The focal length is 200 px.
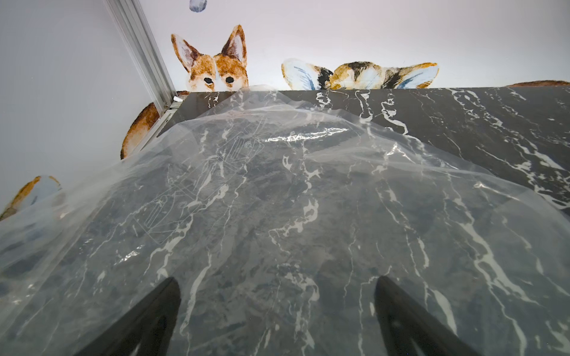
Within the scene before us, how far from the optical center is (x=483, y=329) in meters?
0.149

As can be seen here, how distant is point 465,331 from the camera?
14.9 centimetres

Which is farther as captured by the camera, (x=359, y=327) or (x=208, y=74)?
(x=208, y=74)

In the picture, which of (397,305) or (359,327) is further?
(359,327)

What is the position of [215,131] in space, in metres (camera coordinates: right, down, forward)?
(-0.112, -0.070, 0.317)

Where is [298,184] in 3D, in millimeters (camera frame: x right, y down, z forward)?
(15, 7, 240)

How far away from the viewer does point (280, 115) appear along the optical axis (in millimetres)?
335

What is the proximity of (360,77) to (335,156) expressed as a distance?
0.219m

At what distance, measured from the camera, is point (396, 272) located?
17.4cm

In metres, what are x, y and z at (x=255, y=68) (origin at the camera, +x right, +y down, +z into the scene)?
(-0.060, -0.205, 0.397)

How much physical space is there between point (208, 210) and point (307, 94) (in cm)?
27.5

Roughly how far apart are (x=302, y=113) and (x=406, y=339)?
300 millimetres

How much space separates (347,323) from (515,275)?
0.470 feet

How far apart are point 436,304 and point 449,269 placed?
0.107 ft

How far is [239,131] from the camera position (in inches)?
12.34

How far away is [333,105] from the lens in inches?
13.87

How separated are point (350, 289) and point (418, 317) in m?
0.105

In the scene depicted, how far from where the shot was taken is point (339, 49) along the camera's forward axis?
364 millimetres

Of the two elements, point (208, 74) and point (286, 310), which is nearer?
point (286, 310)

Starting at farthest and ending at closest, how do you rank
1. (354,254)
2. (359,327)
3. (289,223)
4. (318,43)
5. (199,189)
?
(318,43)
(199,189)
(289,223)
(354,254)
(359,327)

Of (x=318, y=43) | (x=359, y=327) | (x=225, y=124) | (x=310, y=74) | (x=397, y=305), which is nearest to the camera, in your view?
(x=397, y=305)

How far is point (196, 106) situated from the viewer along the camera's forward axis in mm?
373

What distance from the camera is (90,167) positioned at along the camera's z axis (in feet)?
0.964
